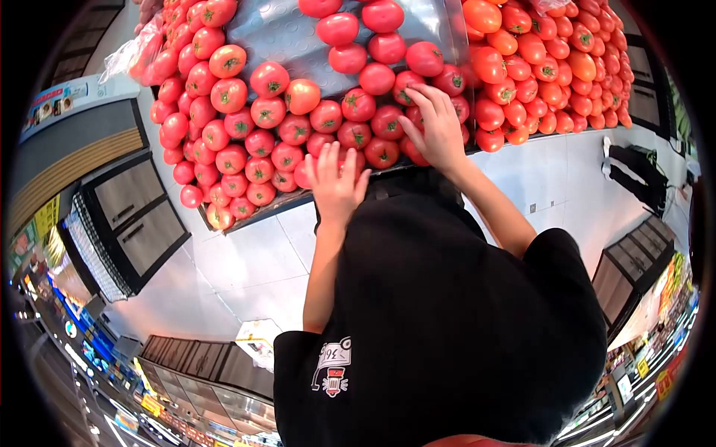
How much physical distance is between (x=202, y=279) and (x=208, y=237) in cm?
63.7

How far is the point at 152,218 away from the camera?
1.237 meters

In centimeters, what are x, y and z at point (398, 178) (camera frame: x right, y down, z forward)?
(9.2, -12.3, 49.4)

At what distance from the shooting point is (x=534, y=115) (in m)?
0.349

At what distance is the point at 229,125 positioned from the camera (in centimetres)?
36.7

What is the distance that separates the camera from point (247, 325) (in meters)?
2.043

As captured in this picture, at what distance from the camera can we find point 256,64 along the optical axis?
1.005 ft

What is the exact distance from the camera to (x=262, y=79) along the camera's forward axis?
293 millimetres

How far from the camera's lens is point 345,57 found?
0.970 feet

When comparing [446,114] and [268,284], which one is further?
[268,284]

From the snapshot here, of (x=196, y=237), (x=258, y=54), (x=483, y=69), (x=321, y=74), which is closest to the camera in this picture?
(x=483, y=69)

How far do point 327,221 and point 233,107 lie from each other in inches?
11.50

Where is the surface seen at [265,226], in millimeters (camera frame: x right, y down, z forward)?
(-669, -54, 1583)

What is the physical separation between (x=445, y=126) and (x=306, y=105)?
0.790 ft

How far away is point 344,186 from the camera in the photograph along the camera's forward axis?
0.408 meters

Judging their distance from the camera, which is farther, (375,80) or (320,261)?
(320,261)

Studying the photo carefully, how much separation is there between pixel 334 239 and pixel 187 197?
41.8 centimetres

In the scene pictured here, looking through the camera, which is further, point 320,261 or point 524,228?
point 320,261

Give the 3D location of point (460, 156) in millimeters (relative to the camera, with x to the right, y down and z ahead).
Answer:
(176, -132, 349)

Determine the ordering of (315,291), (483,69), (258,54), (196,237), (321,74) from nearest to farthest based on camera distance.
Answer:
(483,69) < (258,54) < (321,74) < (315,291) < (196,237)

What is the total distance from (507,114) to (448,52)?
0.564 ft

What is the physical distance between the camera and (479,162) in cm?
125.4

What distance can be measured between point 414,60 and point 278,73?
228 millimetres
